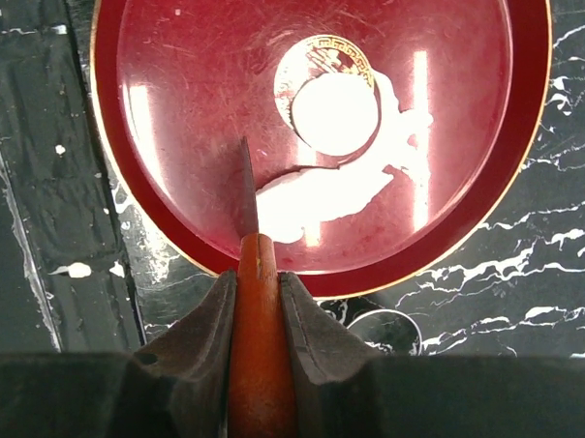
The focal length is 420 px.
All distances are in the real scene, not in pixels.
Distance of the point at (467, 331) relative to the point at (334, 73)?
Around 252 mm
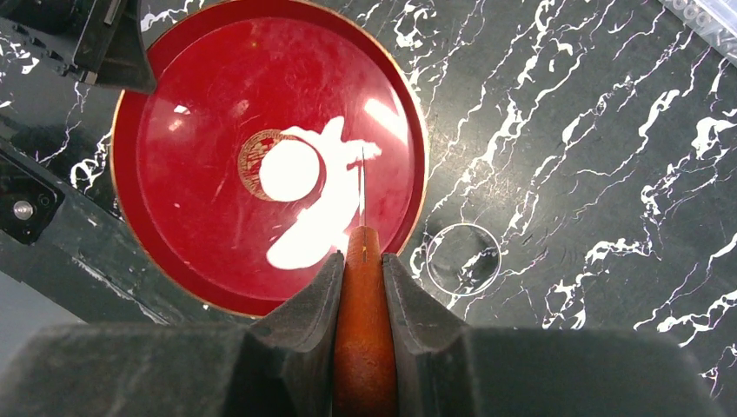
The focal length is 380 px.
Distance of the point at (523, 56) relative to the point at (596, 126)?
Around 99 mm
